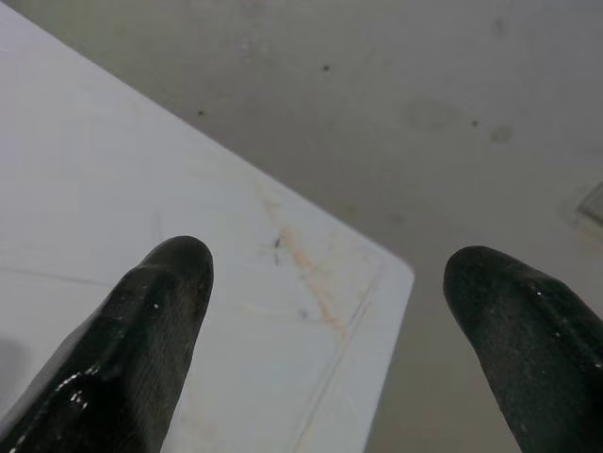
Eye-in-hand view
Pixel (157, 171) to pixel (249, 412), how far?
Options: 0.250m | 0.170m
0.250m
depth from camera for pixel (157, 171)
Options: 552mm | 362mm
362mm
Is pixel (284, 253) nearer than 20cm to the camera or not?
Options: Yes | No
No
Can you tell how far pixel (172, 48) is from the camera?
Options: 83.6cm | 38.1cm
83.6cm
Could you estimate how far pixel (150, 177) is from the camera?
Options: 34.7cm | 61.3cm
34.7cm
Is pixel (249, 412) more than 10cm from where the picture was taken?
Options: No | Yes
Yes
